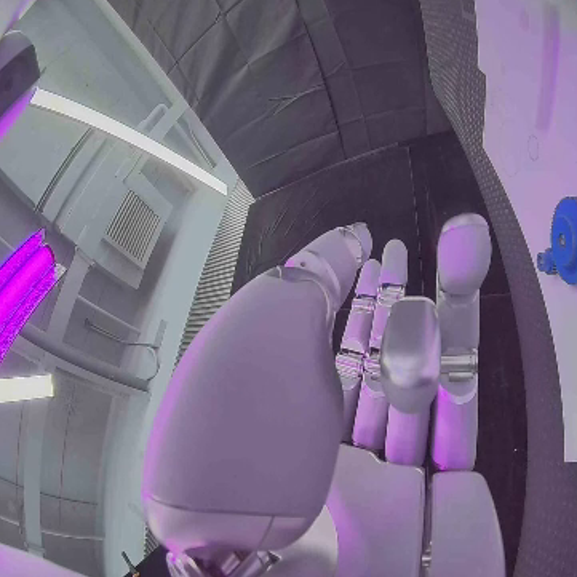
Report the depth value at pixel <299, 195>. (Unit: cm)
~119.6 cm.
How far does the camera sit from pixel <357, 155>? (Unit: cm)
~111.9 cm.
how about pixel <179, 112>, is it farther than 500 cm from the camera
No.
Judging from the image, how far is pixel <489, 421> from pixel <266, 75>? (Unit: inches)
~61.3 in.
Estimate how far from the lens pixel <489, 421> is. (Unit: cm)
~43.7 cm.
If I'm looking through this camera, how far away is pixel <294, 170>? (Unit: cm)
~129.9 cm.
